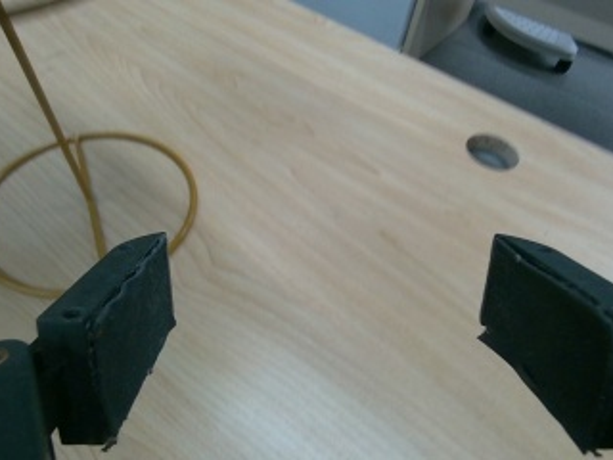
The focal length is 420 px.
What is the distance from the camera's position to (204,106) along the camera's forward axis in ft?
1.276

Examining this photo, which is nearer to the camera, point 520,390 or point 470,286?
point 520,390

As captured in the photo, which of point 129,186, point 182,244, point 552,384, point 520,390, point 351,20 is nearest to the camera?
point 552,384

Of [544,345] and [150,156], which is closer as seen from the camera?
[544,345]

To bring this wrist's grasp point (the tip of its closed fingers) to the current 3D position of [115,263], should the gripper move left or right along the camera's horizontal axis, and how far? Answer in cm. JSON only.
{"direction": "left", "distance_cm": 4.2}

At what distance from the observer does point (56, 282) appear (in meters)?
0.266

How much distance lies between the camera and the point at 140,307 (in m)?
0.080

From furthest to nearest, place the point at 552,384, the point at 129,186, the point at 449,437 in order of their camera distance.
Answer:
1. the point at 129,186
2. the point at 449,437
3. the point at 552,384

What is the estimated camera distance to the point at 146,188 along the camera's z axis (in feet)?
1.060

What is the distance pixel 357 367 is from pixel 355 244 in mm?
92

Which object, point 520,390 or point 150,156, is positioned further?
point 150,156

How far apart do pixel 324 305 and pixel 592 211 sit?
0.835 feet

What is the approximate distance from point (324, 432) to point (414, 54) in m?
1.560

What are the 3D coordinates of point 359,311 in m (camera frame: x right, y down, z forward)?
(0.035, 0.054, 0.279)

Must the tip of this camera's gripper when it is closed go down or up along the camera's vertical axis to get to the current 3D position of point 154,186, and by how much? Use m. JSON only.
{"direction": "up", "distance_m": 0.041}

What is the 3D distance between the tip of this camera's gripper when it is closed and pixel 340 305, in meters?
0.174

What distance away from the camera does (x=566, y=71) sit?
5.440ft

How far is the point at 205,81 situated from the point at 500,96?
139.1cm

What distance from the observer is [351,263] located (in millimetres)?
301

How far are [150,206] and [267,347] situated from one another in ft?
0.470

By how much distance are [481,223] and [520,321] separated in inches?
10.71

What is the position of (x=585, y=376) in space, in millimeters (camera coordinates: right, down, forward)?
(46, 24, 70)

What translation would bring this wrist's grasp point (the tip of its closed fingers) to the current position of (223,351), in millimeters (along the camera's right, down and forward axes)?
(-55, 68, 139)

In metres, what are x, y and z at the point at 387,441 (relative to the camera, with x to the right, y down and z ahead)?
(0.045, 0.118, 0.233)

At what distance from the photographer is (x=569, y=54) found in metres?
1.574

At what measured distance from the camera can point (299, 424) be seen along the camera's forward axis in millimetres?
232

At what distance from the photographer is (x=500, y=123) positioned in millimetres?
422
